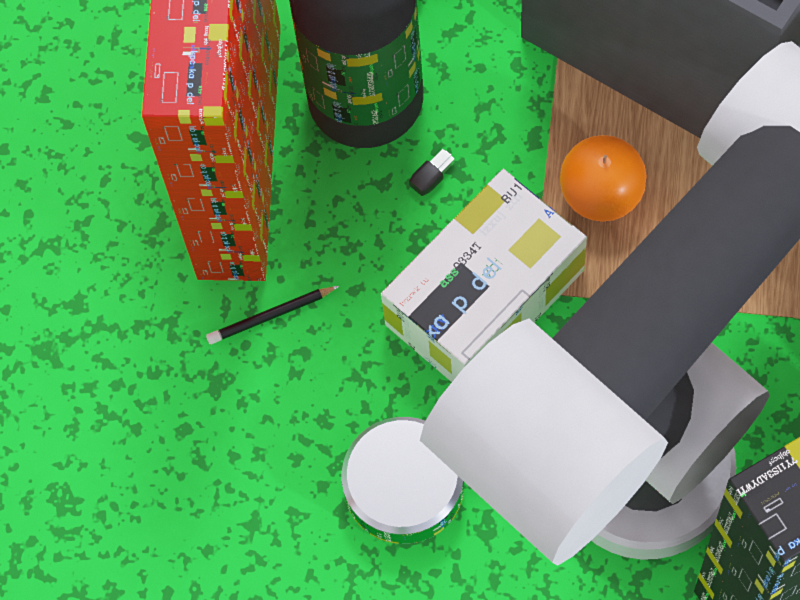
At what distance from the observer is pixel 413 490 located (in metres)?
1.63

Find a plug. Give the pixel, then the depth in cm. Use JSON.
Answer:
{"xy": [431, 173], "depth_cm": 174.1}

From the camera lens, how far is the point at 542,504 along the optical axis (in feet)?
4.19

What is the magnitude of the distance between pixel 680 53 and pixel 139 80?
418mm

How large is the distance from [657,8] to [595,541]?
1.217 ft

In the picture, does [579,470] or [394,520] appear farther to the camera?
[394,520]

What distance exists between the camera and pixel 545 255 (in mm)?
1656

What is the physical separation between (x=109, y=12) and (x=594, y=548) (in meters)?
0.56

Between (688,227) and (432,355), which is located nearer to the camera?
(688,227)

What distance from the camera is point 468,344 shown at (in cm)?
163.5

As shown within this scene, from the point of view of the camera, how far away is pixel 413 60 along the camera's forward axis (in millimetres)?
1684

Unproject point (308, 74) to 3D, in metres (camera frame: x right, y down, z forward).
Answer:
(-0.066, -0.162, 1.690)

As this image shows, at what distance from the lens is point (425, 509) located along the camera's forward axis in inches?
64.12

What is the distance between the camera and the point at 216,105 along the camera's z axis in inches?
57.84

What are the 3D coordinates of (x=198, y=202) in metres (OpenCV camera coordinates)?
(-0.136, -0.066, 1.596)

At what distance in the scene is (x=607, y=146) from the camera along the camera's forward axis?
169.5cm

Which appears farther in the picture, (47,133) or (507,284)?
(47,133)

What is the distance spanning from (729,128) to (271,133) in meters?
0.39
